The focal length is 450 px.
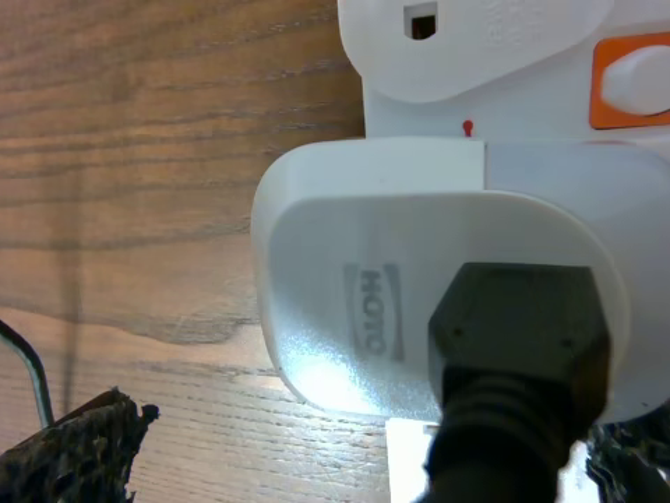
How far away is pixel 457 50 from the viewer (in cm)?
8.2

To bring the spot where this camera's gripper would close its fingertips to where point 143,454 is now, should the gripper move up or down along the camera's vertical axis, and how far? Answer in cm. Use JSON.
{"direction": "down", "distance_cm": 5.2}

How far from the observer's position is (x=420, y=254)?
6.4 cm

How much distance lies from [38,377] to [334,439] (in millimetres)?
115

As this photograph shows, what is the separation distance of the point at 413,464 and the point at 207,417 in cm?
8.9

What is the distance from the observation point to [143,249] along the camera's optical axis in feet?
0.519

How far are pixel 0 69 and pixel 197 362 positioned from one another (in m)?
0.121

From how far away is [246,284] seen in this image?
0.149m

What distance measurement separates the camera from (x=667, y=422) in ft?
0.225

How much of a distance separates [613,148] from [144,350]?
16.6cm

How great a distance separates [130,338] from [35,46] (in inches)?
4.14

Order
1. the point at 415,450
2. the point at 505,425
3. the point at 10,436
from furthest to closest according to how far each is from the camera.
the point at 10,436
the point at 415,450
the point at 505,425

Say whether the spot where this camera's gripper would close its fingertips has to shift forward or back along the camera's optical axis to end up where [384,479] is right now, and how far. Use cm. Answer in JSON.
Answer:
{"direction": "forward", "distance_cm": 6.0}

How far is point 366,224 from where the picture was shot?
6.6 centimetres

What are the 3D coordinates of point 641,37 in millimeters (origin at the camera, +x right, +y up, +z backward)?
(52, 37, -76)

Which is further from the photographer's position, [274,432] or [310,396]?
[274,432]

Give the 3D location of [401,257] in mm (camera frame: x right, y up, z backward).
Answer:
(10, -1, -66)

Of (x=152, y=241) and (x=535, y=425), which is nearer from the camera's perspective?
(x=535, y=425)

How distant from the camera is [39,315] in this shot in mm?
186

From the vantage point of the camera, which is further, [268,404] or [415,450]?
[268,404]

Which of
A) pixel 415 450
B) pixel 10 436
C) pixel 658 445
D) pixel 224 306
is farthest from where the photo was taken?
pixel 10 436

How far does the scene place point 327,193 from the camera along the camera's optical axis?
0.068 meters

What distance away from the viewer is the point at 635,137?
81mm

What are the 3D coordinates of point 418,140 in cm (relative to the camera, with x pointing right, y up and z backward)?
(1.3, 1.7, -6.8)

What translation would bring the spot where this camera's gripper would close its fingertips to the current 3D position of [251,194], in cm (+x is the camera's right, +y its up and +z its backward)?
(-2.6, 5.2, -4.3)

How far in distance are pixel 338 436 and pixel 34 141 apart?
148 mm

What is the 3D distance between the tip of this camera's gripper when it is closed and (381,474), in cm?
7.5
